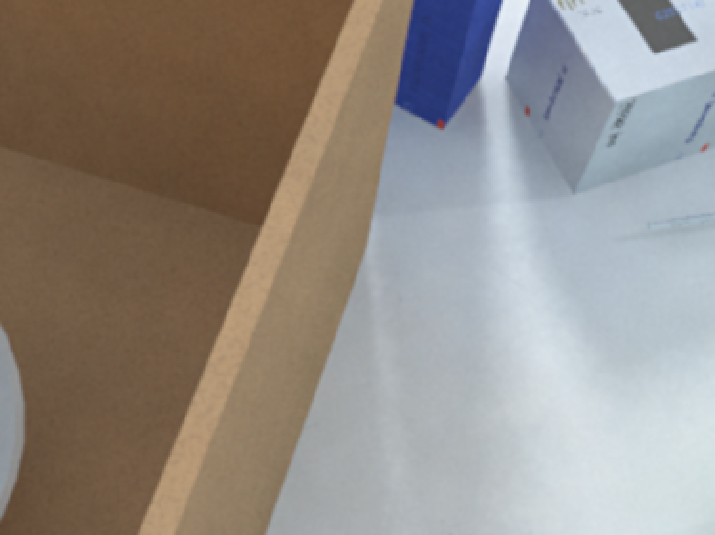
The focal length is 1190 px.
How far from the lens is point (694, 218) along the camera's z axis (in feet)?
1.78

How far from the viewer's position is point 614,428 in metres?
0.50

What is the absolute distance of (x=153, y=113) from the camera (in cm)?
48.0

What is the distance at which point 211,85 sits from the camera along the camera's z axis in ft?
1.49

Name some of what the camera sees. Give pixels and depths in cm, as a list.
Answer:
- box [666,52]: 51.2 cm
